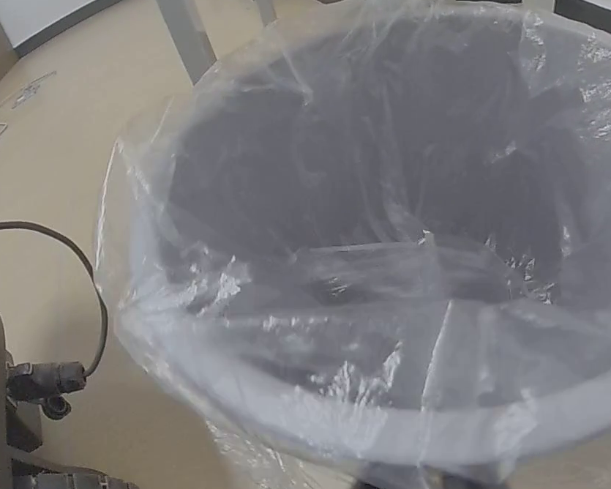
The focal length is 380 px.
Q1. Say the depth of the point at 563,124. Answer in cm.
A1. 16.4 cm

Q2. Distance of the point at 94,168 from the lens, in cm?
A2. 72.1 cm

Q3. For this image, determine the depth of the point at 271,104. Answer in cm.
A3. 19.3 cm

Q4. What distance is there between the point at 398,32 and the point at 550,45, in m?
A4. 0.084 m

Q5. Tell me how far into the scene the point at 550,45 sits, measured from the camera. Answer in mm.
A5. 149 mm

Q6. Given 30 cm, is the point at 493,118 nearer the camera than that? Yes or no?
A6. yes

